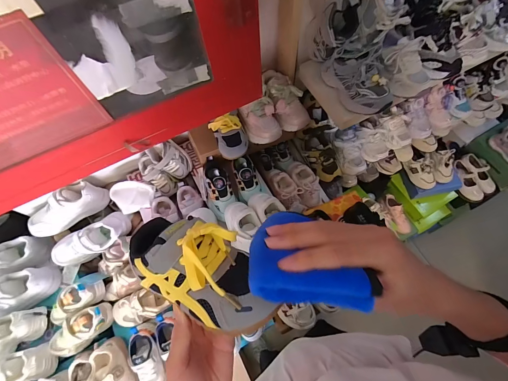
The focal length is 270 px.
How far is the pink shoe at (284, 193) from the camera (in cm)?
81.2
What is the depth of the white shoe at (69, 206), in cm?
75.8
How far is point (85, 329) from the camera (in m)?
0.66
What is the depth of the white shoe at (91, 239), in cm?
73.1
